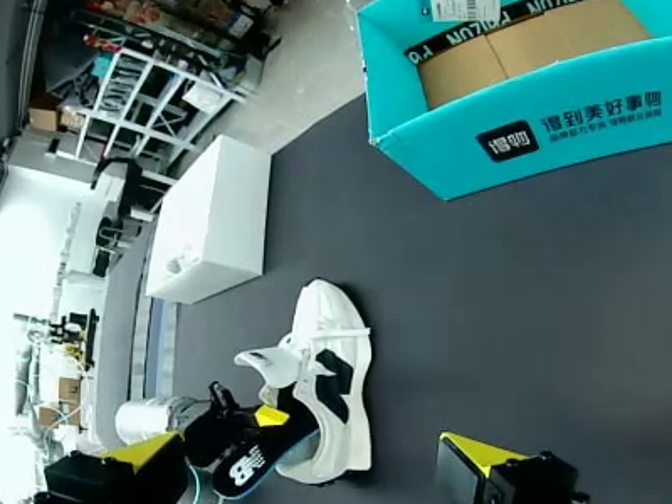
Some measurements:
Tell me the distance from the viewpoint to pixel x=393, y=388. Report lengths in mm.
429
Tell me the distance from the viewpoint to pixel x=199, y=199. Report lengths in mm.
753
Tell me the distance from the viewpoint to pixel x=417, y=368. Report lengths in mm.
415
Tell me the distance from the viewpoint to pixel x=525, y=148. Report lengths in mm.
330
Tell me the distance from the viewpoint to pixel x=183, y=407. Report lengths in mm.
474
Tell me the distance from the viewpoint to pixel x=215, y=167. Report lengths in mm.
696
